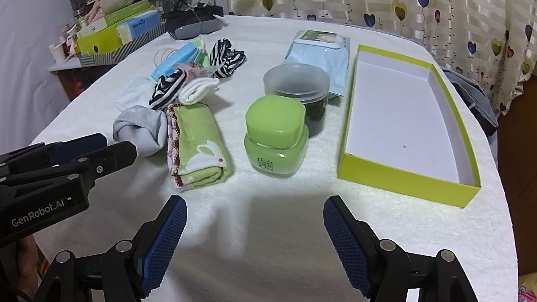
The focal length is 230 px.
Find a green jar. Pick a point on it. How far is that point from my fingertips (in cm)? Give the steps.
Where the fingertips would meet: at (254, 203), depth ≈ 12.9 cm
Green jar: at (276, 140), depth ≈ 17.5 cm
Ahead = object depth - fingertip depth = 17.5 - 12.9 = 4.6 cm
Right of the fingertips ≈ 1.7 cm
Down from the fingertips ≈ -3.7 cm
Total distance = sqrt(ahead^2 + right^2 + down^2) = sqrt(4.6^2 + 1.7^2 + (-3.7)^2) = 6.1 cm
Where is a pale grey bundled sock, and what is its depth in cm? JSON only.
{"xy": [144, 126], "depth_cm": 20.0}
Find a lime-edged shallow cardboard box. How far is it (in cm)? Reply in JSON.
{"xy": [406, 138], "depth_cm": 22.3}
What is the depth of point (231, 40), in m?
0.482
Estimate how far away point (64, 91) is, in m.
0.887
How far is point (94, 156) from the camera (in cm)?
12.3
